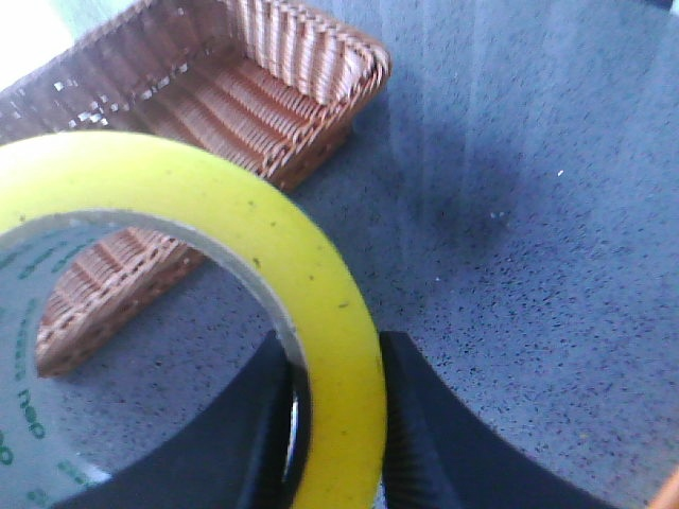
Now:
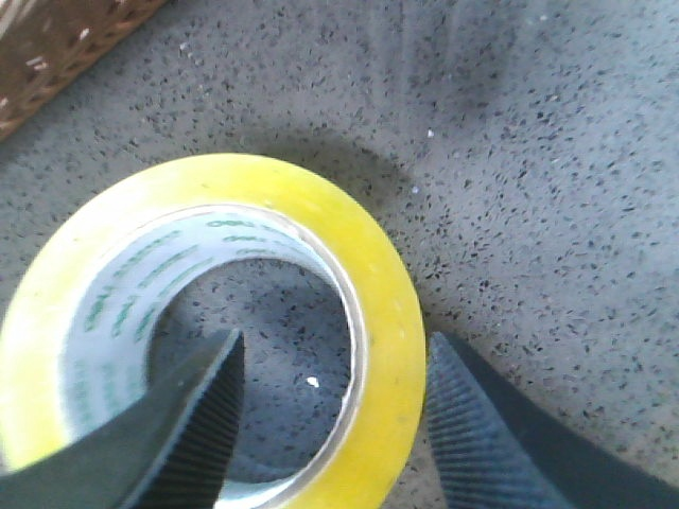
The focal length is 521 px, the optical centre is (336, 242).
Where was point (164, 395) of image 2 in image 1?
on the gripper
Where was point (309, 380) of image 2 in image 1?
hidden
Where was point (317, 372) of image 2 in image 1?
hidden
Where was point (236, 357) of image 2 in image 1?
on the gripper
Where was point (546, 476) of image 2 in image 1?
on the gripper
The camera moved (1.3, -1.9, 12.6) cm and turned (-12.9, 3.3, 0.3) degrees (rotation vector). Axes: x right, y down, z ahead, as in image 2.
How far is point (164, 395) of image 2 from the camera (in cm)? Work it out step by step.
Same point in image 1: it moves with the camera, so can't triangulate
Depth by eye ≈ 8.8 cm
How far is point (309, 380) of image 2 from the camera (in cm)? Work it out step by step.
Same point in image 1: hidden, so can't triangulate
Depth by eye ≈ 19.1 cm
